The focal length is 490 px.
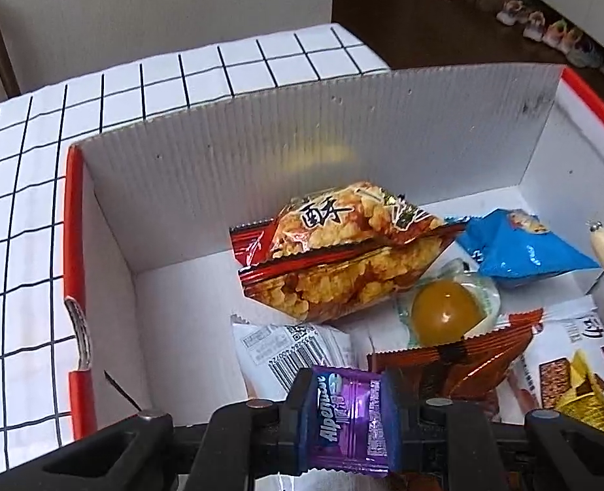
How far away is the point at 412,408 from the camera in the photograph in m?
0.106

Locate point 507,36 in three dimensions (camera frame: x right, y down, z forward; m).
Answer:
(0.904, -0.956, 1.924)

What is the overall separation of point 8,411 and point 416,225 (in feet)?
0.817

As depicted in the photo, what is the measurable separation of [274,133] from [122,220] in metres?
0.093

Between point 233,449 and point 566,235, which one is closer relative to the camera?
point 233,449

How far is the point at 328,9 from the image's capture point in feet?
3.857

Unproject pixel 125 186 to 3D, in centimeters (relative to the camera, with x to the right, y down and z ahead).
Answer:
(-8.9, -3.0, 23.5)

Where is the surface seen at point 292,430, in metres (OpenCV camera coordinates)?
(-0.003, 0.040, 0.100)

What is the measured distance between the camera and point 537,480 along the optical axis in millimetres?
75

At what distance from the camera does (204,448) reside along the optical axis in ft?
0.270

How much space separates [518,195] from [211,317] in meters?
0.225

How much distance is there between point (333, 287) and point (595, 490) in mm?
166

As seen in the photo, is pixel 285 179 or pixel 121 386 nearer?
pixel 121 386

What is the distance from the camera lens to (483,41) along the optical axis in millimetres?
1878

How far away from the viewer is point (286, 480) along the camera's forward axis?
212 mm

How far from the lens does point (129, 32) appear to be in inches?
40.43

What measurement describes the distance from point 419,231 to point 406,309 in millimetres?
60

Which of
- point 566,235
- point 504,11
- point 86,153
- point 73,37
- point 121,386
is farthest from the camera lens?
point 504,11

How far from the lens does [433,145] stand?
0.912ft

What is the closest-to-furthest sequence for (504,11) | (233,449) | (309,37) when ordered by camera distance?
(233,449) → (309,37) → (504,11)

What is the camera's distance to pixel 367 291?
0.227 meters

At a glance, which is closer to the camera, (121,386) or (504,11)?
(121,386)

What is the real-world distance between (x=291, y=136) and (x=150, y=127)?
0.072 meters
